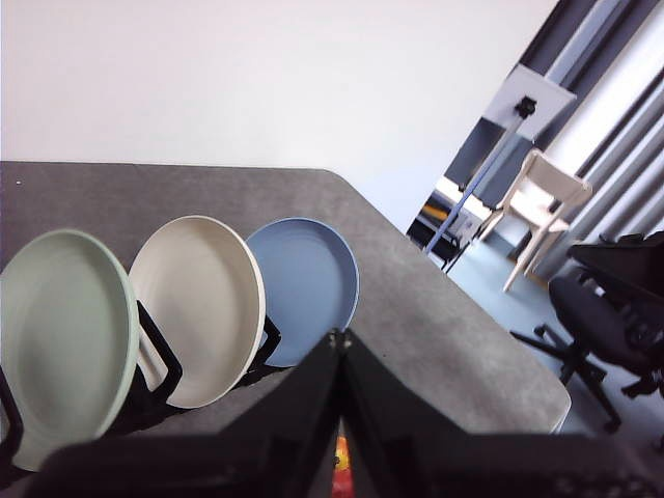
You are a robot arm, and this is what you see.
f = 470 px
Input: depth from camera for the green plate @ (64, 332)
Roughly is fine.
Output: Its depth is about 422 mm.
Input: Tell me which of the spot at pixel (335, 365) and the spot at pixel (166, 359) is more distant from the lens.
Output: The spot at pixel (166, 359), it's more distant.
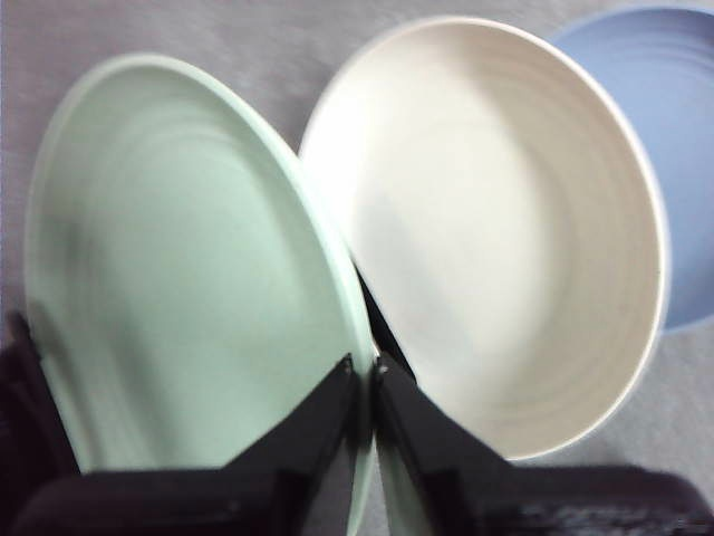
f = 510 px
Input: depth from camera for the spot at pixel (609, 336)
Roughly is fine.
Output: Its depth is about 198 mm.
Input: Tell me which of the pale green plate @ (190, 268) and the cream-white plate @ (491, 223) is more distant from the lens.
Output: The cream-white plate, it's more distant.
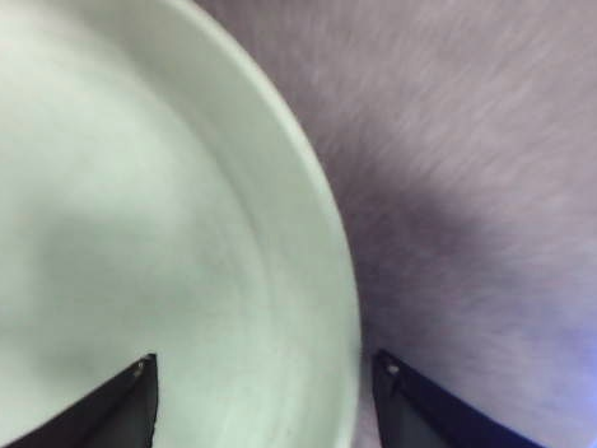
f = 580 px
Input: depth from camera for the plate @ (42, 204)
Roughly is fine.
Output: Its depth is about 158 mm.
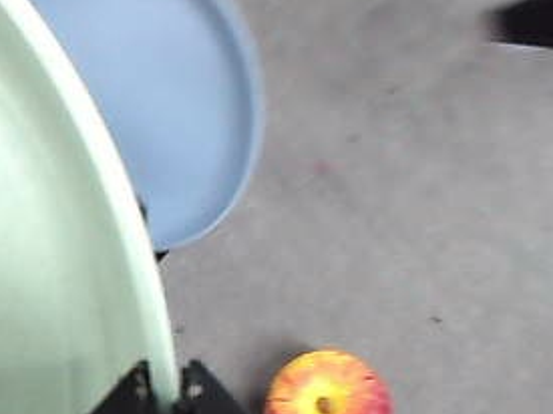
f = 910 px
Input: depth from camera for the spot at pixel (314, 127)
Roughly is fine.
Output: Its depth is about 682 mm.
